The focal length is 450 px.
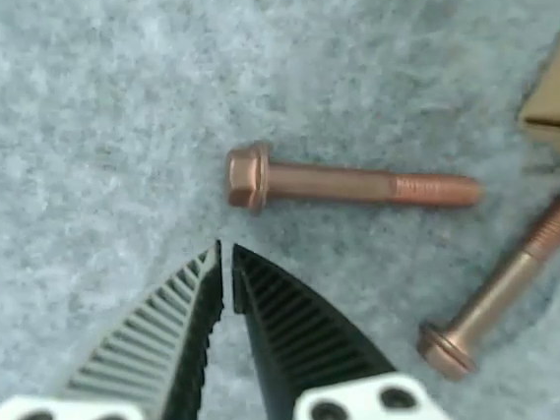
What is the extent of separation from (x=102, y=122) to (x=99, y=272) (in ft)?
0.169

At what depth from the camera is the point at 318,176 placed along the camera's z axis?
138mm

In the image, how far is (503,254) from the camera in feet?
0.522

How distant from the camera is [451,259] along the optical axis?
0.158 metres

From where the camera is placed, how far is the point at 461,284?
16.1 centimetres

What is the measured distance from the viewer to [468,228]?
0.510 feet

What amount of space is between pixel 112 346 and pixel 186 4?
0.097 metres

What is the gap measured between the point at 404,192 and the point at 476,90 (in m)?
0.040

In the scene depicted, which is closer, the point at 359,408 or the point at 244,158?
the point at 359,408

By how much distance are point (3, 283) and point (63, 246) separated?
2.6cm

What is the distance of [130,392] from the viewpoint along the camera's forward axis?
7.8 cm

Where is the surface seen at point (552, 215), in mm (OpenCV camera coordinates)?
(91, 2, 154)

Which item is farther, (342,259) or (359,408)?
(342,259)

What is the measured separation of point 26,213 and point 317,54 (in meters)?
0.106

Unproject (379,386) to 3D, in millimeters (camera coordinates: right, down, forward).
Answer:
(17, 30, 77)

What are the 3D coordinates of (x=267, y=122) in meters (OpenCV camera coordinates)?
(-0.004, -0.028, 0.141)

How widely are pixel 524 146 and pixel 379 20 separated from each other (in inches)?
2.54

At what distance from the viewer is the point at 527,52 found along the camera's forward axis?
0.144m

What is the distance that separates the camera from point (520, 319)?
16.4 cm

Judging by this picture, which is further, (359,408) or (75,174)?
(75,174)

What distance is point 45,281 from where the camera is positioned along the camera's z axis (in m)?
0.151
